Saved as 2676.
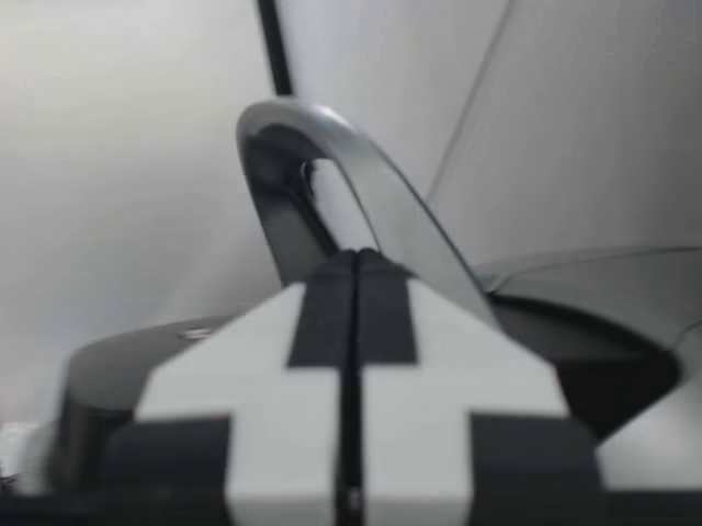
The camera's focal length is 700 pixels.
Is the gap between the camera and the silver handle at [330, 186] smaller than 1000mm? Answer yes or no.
yes
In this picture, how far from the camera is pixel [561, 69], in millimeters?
387mm
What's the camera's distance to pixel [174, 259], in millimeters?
825mm
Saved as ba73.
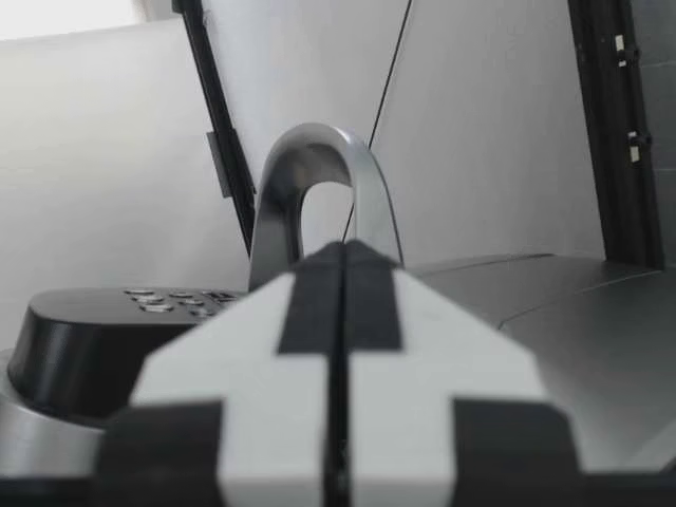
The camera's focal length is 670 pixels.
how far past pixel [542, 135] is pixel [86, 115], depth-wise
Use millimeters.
408mm
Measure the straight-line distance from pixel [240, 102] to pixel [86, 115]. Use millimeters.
192mm
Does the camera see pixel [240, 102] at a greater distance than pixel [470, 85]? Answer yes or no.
yes
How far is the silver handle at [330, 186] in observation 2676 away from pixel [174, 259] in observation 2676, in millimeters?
228mm
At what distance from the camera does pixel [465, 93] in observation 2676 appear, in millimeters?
472mm
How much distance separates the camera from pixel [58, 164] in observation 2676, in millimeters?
783mm
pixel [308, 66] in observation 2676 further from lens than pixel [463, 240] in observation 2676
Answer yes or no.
yes
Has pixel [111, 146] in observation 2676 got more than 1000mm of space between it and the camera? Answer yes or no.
no
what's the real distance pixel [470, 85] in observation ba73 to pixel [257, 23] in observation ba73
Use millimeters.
295mm
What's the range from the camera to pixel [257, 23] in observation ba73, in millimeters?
630mm
